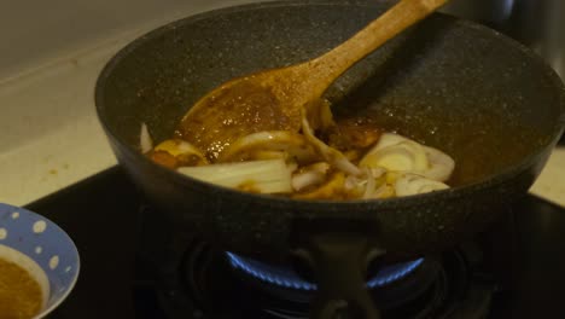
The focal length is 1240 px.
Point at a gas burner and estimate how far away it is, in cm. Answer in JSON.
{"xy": [303, 284], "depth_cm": 76.6}
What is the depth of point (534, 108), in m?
0.816
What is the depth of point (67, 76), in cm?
99.1
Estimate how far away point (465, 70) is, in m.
0.884
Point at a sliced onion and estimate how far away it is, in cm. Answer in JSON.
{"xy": [269, 145], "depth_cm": 83.1}
